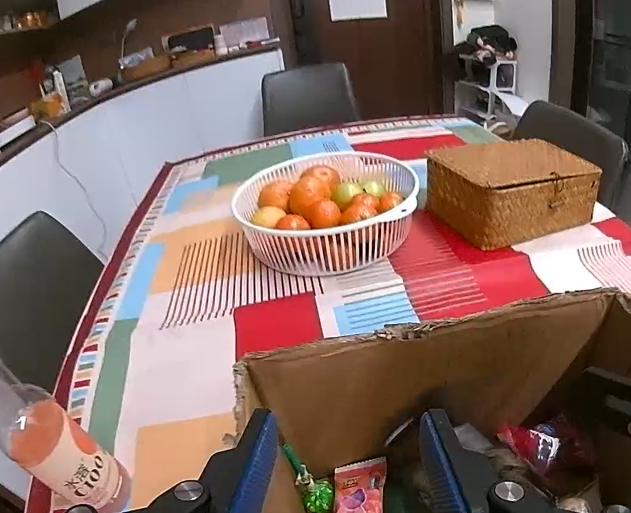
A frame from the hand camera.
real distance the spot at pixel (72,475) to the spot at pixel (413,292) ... 0.4 m
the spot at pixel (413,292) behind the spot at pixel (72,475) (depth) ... 0.2 m
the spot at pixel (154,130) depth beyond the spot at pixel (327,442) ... 1.5 m
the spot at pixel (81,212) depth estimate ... 1.3 m
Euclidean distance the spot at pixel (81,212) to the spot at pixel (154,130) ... 0.6 m
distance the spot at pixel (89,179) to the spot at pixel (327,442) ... 1.6 m
